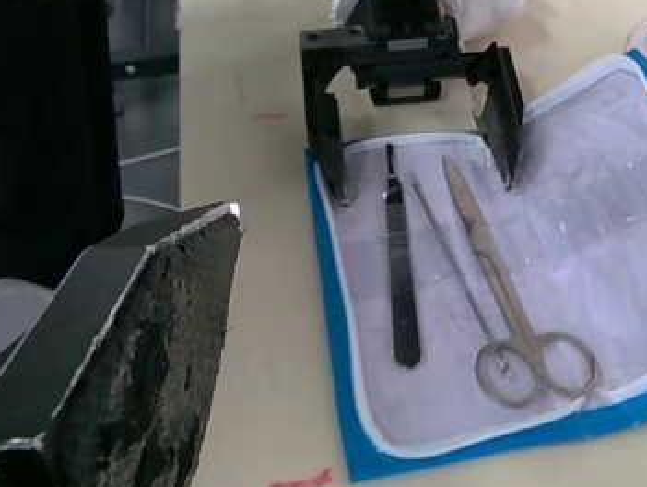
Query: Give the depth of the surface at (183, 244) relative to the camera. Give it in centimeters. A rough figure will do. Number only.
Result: 8
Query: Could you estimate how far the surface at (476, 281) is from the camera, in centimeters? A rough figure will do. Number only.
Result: 30
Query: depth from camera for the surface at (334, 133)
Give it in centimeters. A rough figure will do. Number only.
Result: 35
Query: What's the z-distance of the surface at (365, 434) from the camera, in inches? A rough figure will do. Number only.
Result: 10
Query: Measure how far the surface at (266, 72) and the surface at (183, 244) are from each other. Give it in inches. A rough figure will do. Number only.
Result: 14
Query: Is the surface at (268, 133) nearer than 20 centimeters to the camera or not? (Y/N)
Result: N.
